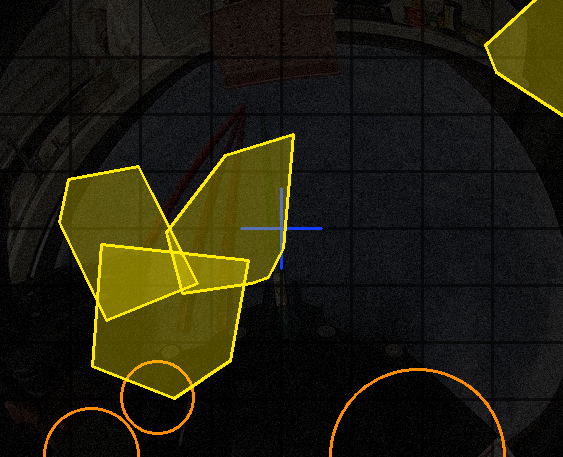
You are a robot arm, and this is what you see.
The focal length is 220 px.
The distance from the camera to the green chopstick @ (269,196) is 15.9cm.
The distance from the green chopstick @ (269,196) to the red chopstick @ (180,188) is 9.0cm.
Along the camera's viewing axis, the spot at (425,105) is 19.0cm out.
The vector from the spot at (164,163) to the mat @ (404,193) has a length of 24.4cm.
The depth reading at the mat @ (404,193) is 14.0cm.
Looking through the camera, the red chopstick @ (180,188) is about 18.3cm away.
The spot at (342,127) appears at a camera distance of 18.6cm.
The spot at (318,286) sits 12.3cm from the camera.
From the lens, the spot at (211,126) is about 23.2cm away.
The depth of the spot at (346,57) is 29.4cm.
